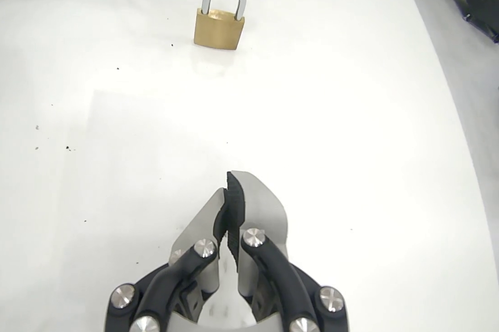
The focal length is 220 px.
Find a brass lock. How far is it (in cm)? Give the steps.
Location: (218, 30)
Endpoints: (197, 9), (243, 14)
Apparent size = √((243 − 197)² + (14 − 9)²) = 46 px
Physical size ≈ 4.3 cm
Distance = focal length × physical size ÷ apparent size = 220 × 4.3 ÷ 46 = 20.6 cm
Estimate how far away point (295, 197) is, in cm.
19.4
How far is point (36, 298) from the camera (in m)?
0.134
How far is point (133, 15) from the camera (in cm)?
21.4
